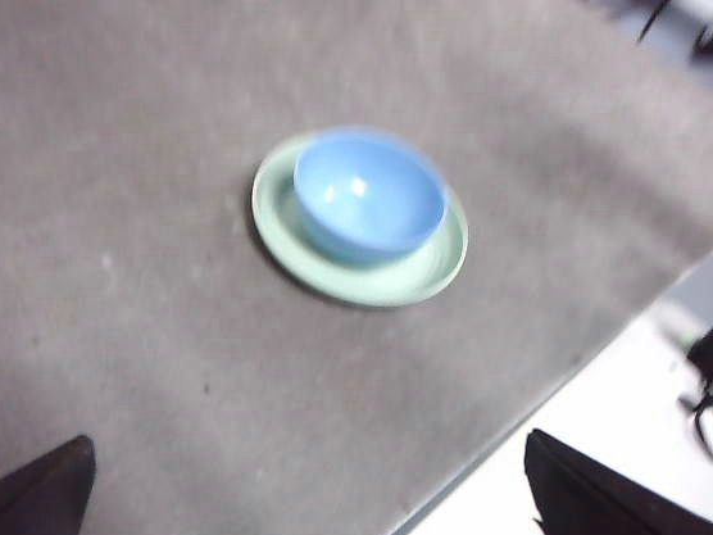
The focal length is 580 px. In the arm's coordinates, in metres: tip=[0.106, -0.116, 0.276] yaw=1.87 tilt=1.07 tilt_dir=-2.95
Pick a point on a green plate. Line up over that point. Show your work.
Green plate: pixel (418, 276)
Spot straight below the gripper: below the picture
Error right in the picture ≈ 0.145 m
Error up in the picture ≈ 0.303 m
Picture right, in the arm's axes = (cos(yaw), sin(yaw)) = (cos(1.87), sin(1.87)) = (-0.295, 0.956)
Picture up, in the arm's axes = (-sin(yaw), cos(yaw)) = (-0.956, -0.295)
Move = error right × picture right + error up × picture up = 0.145 × (-0.295, 0.956) + 0.303 × (-0.956, -0.295) = (-0.332, 0.049) m
Target = tip + move = (0.106, -0.116) + (-0.332, 0.049) = (-0.226, -0.067) m
Length of the move = √((-0.332)² + 0.049²) = 0.336 m
Lined up to begin with (within 0.02 m)? 0.336 ≥ 0.02, so no
